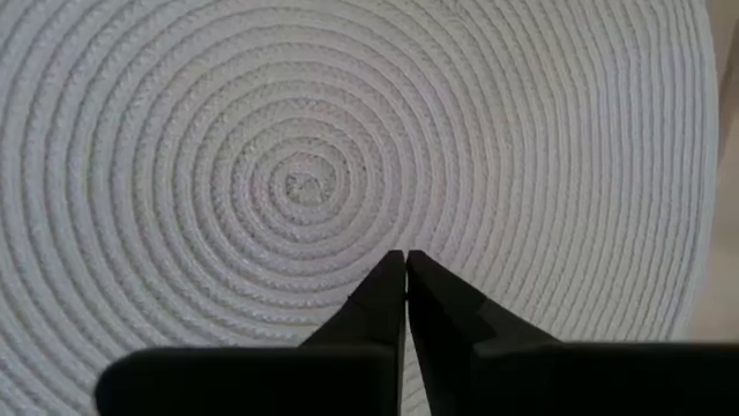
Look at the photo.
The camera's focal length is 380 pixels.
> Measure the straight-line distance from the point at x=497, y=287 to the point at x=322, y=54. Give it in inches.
4.3 in
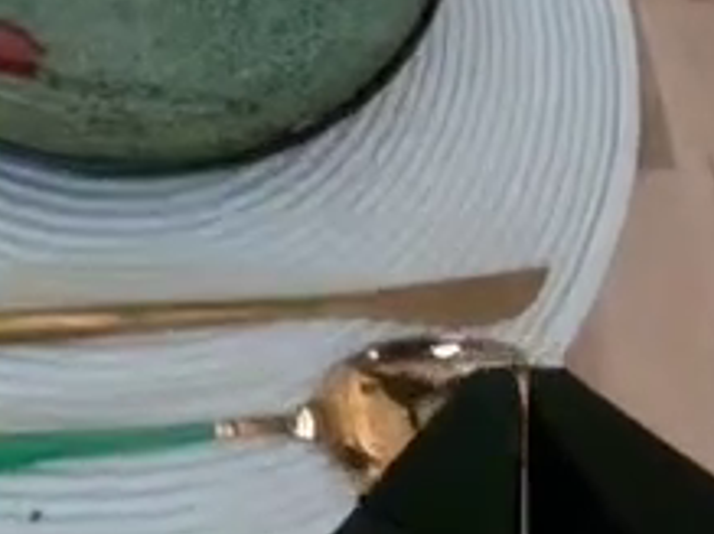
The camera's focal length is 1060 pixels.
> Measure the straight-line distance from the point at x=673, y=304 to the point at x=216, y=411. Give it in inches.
6.3 in
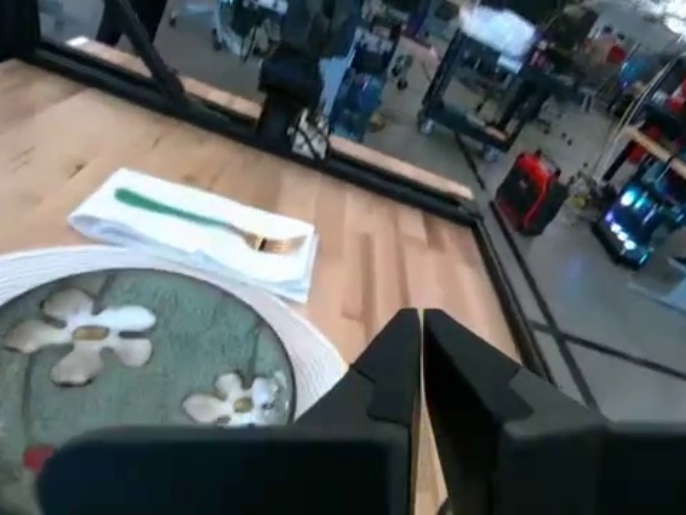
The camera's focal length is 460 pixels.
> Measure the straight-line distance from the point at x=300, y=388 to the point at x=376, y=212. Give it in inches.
15.3 in
